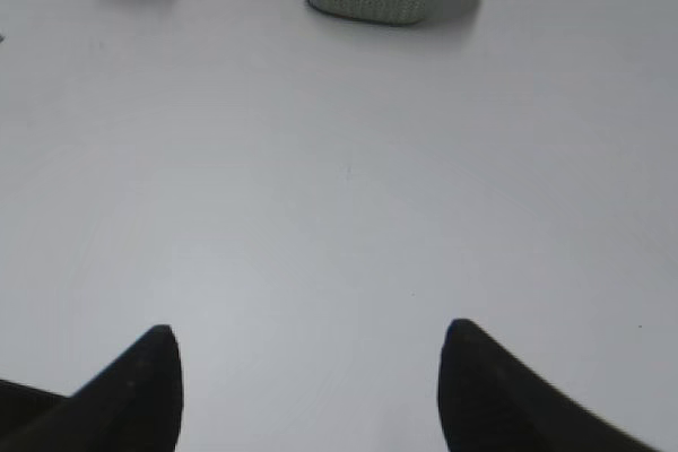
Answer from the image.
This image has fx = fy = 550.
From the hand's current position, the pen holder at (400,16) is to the right.
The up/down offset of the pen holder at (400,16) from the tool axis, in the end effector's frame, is 58 mm up.
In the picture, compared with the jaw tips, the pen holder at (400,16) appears higher.
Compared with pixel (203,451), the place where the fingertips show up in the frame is higher.
